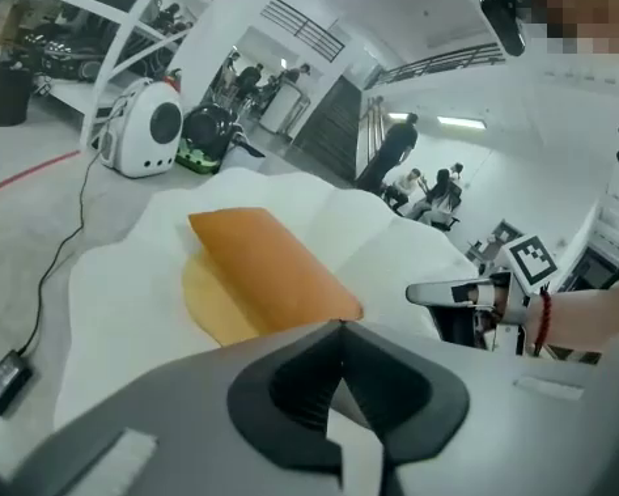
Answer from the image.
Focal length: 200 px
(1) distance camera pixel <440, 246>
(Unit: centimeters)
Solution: 48.2 centimeters
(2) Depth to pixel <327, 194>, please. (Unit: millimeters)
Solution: 655 millimeters
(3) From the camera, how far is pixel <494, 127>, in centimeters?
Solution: 217.0 centimeters
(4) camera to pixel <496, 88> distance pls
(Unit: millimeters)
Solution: 1397 millimeters
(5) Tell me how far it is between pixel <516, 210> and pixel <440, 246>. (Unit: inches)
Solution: 109.2 inches
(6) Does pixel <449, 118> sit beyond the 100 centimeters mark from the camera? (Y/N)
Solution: Y
